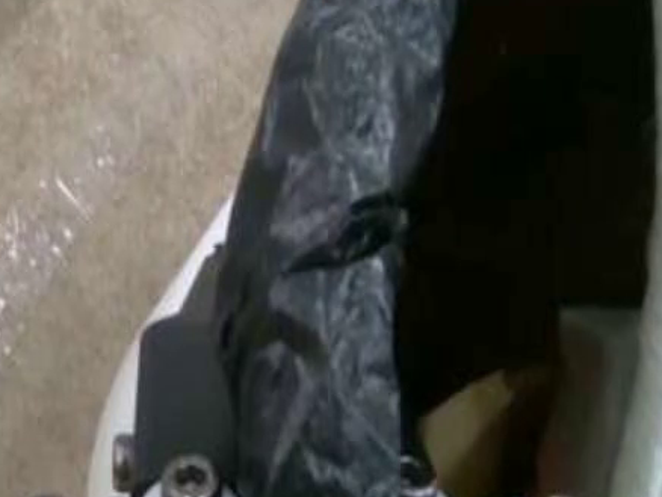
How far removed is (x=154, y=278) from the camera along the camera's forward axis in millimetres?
525

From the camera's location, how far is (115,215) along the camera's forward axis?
20.95 inches

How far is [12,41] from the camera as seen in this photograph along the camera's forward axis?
55.6 centimetres

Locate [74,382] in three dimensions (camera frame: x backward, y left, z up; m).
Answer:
(-0.460, 0.166, -0.065)

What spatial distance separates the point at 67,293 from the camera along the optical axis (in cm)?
48.6

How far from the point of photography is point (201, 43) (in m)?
0.654

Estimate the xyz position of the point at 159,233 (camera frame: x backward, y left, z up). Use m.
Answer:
(-0.545, 0.129, 0.009)

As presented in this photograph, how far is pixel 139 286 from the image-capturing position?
0.516 metres

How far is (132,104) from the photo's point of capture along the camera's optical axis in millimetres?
585

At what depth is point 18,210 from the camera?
1.621 feet

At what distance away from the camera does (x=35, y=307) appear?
47.0cm

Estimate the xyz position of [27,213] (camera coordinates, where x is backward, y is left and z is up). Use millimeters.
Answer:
(-497, 213, 20)
